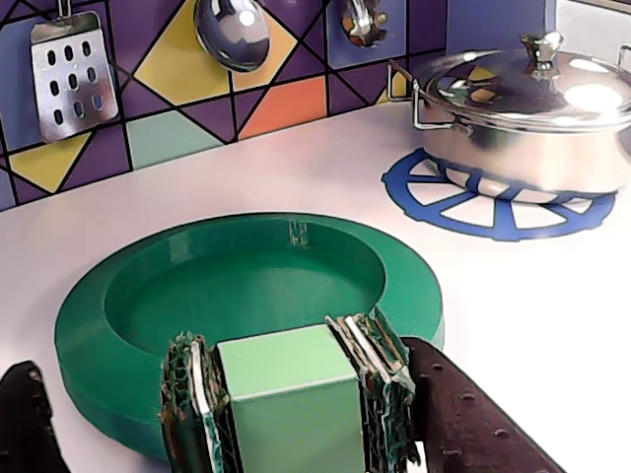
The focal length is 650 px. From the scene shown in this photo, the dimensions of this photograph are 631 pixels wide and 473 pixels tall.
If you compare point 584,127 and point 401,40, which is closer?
point 584,127

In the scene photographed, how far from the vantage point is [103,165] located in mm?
315

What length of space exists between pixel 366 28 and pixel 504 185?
133mm

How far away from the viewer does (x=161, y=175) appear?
31.5 centimetres

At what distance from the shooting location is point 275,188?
0.301 meters

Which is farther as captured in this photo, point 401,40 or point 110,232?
point 401,40

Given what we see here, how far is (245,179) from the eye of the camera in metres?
0.310

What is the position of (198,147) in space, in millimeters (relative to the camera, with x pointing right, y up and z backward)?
(-75, 46, -345)

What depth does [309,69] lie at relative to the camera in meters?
0.373

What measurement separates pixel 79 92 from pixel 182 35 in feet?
0.211

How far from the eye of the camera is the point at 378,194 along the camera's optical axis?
0.296m

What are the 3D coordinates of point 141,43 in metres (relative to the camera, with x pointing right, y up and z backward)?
(-0.095, 0.091, -0.304)

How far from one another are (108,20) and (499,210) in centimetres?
19.8

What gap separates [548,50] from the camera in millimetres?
294

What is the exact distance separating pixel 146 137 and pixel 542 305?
8.33 inches

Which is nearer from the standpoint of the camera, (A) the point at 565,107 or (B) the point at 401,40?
(A) the point at 565,107

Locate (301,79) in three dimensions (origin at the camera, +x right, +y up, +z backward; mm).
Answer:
(-22, 88, -372)

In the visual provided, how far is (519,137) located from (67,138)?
0.678ft

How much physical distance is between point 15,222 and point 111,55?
8.9cm

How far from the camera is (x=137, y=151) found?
0.323 meters

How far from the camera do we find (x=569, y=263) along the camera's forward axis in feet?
0.784
